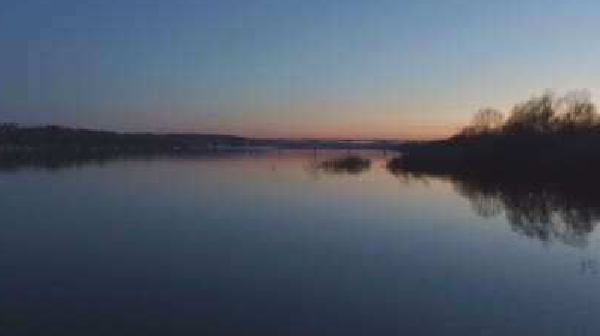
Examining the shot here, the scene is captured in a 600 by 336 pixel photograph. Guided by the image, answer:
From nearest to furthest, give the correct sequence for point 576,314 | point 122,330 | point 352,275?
1. point 122,330
2. point 576,314
3. point 352,275

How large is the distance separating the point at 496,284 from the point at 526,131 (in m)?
44.6

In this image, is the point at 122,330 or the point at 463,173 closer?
the point at 122,330

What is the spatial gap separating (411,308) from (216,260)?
4.72 metres

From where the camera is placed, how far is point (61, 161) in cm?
6030

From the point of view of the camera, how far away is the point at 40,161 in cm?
5920

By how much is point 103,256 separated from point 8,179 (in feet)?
84.3

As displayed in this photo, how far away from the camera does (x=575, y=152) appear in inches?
1639

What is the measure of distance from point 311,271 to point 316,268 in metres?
0.30

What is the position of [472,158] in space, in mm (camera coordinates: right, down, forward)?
(17712, -1030, 51344)

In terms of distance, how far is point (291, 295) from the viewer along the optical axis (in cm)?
891

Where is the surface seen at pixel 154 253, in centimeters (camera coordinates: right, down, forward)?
(-361, 211, 1178)

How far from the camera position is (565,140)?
46400mm

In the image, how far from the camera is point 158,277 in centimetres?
976

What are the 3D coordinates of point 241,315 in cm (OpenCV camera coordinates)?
(-94, 236, 774)

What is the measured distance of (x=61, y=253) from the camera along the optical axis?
11.5 m

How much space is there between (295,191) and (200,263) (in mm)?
16932

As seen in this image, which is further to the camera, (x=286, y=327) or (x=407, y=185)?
(x=407, y=185)

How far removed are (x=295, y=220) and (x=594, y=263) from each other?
8972mm

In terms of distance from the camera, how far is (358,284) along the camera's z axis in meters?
9.77

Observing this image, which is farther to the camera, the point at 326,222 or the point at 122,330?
the point at 326,222

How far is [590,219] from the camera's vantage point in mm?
18800

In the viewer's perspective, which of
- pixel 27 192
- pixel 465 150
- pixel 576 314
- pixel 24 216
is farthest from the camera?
pixel 465 150
